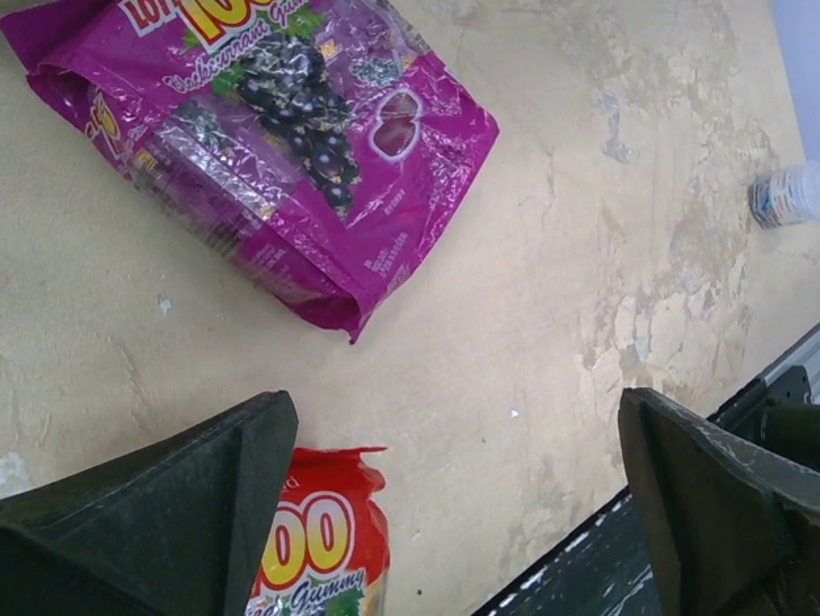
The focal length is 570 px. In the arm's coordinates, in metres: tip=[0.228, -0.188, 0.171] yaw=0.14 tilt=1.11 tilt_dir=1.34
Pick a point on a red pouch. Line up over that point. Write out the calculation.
Red pouch: at (326, 553)
Going straight down, the gripper lands at: (273, 397)
Gap right in the picture ≈ 0.001 m
Gap up in the picture ≈ -0.057 m
Picture right, in the arm's axes = (cos(yaw), sin(yaw)) = (cos(0.14), sin(0.14)) = (0.990, 0.140)
Picture up, in the arm's axes = (-sin(yaw), cos(yaw)) = (-0.140, 0.990)
Move = gap right × picture right + gap up × picture up = 0.001 × (0.990, 0.140) + (-0.057) × (-0.140, 0.990) = (0.009, -0.056) m
Target = tip + move = (0.228, -0.188) + (0.009, -0.056) = (0.237, -0.244) m
Distance to move = √(0.009² + (-0.056)²) = 0.057 m
Already lined up (within 0.02 m)? 0.057 ≥ 0.02, so no
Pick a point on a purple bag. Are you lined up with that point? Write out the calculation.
Purple bag: at (264, 97)
Going straight down, the gripper lands at: (273, 397)
Gap right in the picture ≈ -0.027 m
Gap up in the picture ≈ 0.126 m
Picture right, in the arm's axes = (cos(yaw), sin(yaw)) = (cos(0.14), sin(0.14)) = (0.990, 0.140)
Picture up, in the arm's axes = (-sin(yaw), cos(yaw)) = (-0.140, 0.990)
Move = gap right × picture right + gap up × picture up = -0.027 × (0.990, 0.140) + 0.126 × (-0.140, 0.990) = (-0.044, 0.121) m
Target = tip + move = (0.228, -0.188) + (-0.044, 0.121) = (0.184, -0.067) m
Distance to move = √((-0.044)² + 0.121²) = 0.129 m
Lined up (within 0.02 m)? 0.129 ≥ 0.02, so no
